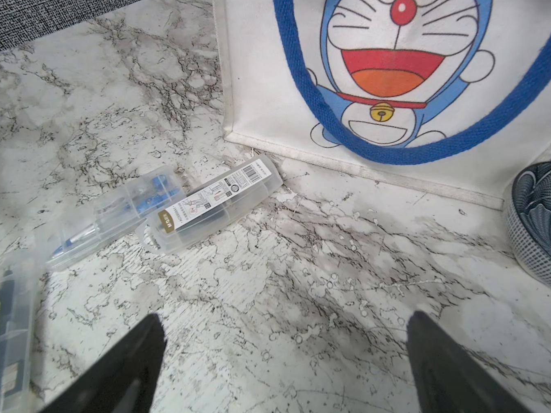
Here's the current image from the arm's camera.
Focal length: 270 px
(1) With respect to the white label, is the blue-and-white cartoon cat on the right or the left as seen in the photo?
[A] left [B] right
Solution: B
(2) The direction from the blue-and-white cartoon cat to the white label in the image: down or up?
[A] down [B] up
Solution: A
